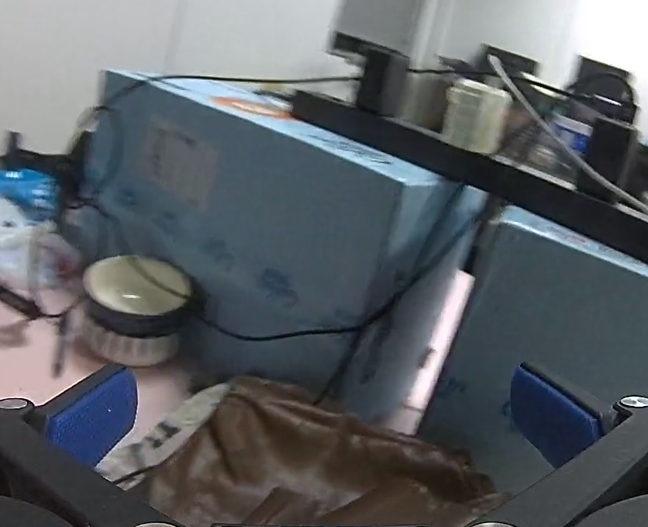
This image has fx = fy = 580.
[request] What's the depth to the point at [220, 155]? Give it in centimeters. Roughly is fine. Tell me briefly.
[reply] The distance between the lens and the point at [220, 155] is 56 cm.
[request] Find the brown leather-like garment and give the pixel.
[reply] [317, 462]
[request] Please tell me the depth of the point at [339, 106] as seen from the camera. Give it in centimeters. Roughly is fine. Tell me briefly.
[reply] Seen from the camera, the point at [339, 106] lies at a depth of 57 cm.
